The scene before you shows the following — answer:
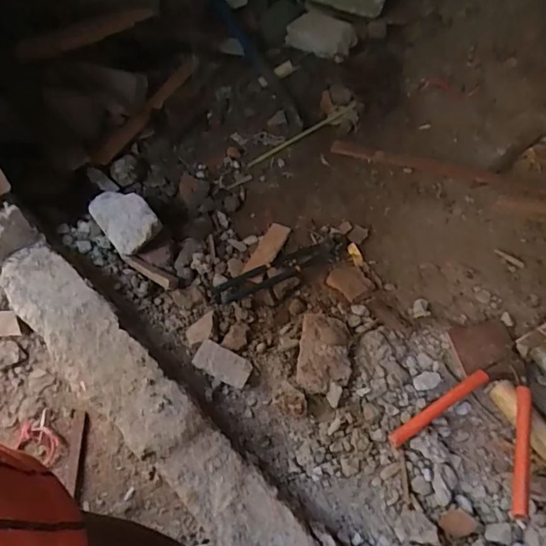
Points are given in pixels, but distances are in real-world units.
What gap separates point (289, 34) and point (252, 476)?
3.080ft

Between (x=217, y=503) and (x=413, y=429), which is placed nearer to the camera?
(x=217, y=503)

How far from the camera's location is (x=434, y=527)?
1.774ft

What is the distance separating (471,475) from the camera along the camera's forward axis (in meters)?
0.593

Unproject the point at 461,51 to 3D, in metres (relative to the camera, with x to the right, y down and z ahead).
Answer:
(0.407, -0.480, 1.083)

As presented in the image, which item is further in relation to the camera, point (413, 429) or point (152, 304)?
point (152, 304)

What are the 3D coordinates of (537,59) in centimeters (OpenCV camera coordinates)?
(55.5, -44.8, 104.9)

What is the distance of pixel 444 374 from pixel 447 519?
0.590 feet

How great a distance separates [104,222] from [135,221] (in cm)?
4.9

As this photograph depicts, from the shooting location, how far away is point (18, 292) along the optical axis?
0.662 metres

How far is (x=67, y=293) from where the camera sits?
0.665m

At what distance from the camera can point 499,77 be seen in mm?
1028

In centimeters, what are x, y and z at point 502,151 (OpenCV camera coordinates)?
(41.1, -21.8, 89.8)

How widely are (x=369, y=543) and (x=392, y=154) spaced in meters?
0.625

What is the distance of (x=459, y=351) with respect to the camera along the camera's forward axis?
26.85 inches

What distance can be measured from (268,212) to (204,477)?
430mm

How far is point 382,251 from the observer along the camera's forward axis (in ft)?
2.578

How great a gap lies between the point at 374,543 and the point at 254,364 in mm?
256

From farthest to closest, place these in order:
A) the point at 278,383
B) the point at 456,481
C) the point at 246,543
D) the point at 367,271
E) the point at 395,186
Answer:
the point at 395,186
the point at 367,271
the point at 278,383
the point at 456,481
the point at 246,543

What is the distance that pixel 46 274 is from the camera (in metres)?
0.688

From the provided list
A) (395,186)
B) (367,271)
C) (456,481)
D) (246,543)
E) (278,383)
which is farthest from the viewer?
(395,186)

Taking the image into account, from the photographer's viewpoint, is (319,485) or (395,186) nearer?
(319,485)

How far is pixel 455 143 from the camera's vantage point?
92.2 cm
